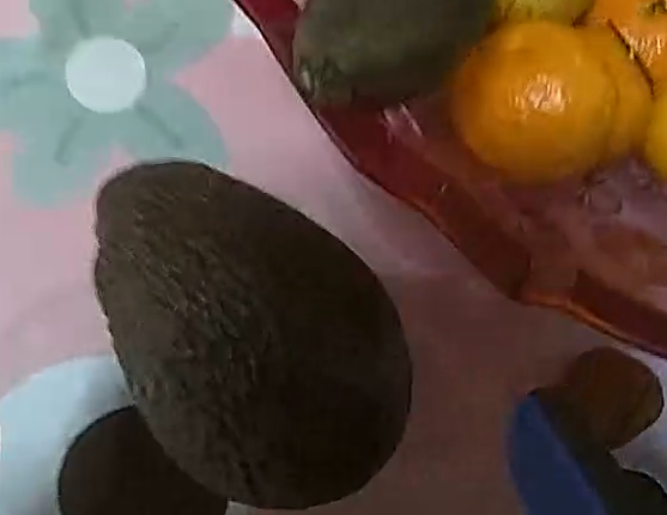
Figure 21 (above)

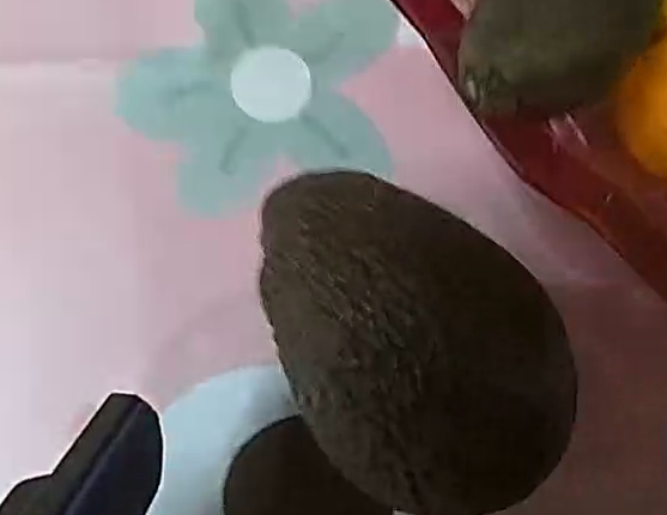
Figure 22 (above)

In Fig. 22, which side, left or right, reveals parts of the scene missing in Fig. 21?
Left

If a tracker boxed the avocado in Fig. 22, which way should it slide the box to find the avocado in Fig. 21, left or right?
Left

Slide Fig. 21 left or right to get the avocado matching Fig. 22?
Right

